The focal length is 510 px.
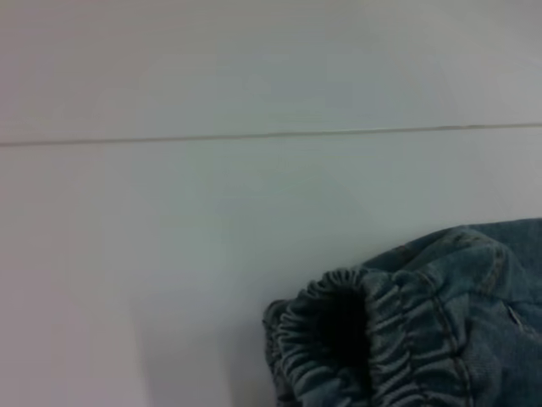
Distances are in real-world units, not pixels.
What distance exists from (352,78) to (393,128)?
0.249ft

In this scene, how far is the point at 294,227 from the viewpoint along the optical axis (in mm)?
318

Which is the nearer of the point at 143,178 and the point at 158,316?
the point at 158,316

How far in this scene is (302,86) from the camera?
17.53 inches

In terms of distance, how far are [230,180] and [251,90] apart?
116 mm

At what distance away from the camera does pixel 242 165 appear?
0.350m

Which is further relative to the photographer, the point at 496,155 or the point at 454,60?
the point at 454,60

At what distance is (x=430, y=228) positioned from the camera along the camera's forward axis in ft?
1.136

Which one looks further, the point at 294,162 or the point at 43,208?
the point at 294,162

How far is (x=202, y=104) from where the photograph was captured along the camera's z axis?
391 mm

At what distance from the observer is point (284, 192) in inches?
13.37

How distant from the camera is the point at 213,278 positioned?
0.906ft

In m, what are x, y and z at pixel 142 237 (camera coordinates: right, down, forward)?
(-0.068, 0.018, 0.285)

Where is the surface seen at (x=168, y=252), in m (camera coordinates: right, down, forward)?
(-0.053, 0.025, 0.282)

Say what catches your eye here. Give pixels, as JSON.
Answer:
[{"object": "puckered band", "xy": [356, 339]}]

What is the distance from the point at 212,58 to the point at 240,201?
177 mm

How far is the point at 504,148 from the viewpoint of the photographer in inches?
17.54

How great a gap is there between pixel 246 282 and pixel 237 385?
5.9 centimetres
